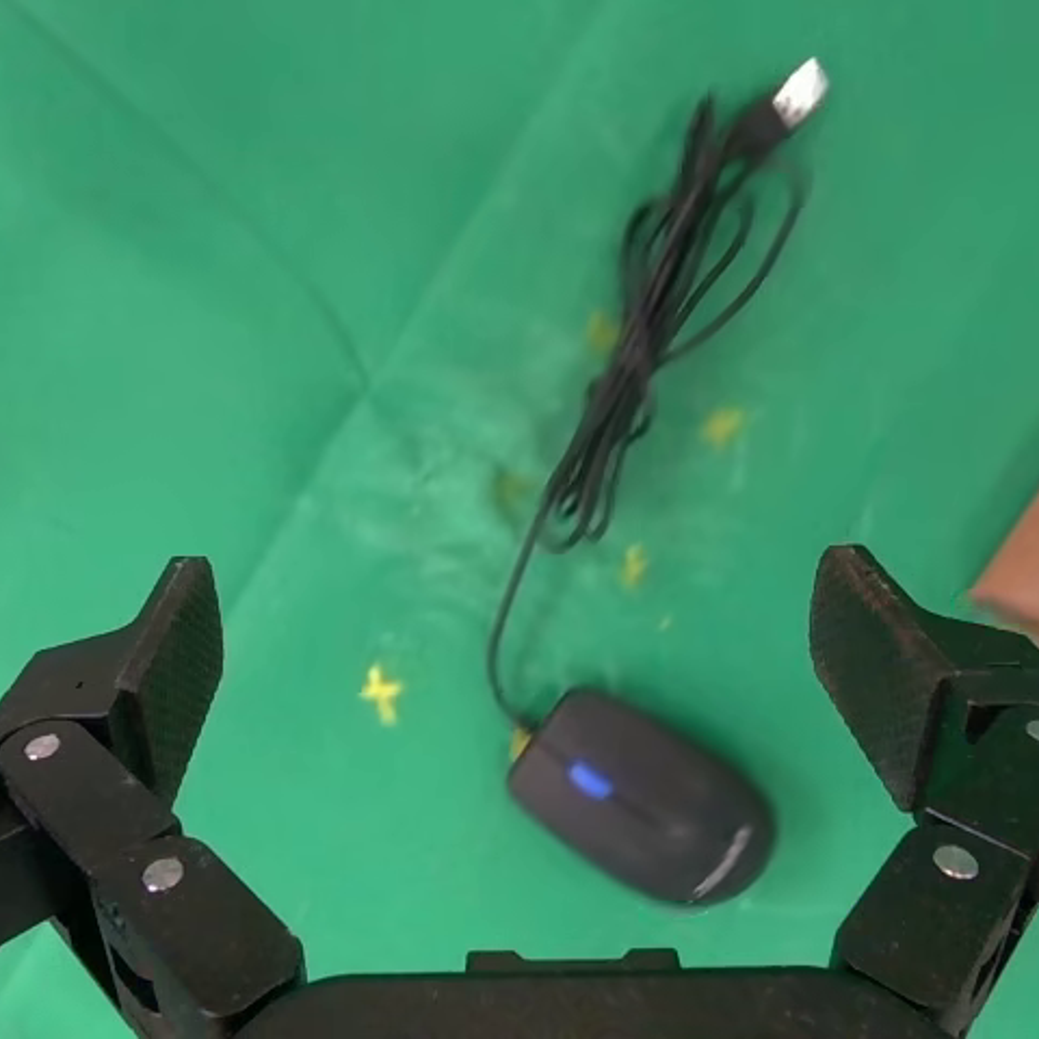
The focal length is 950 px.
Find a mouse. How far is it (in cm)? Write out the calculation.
Location: (617, 780)
Endpoints: (603, 871), (686, 739)
Size in pixels = √((686 - 603)² + (871 - 739)²) = 156 px
True size ≈ 5.8 cm
Distance = focal length × true size / size in pixels = 950 × 5.8 / 156 = 35.3 cm
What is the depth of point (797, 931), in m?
0.391
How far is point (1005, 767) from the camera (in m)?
0.095
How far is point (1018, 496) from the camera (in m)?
0.354
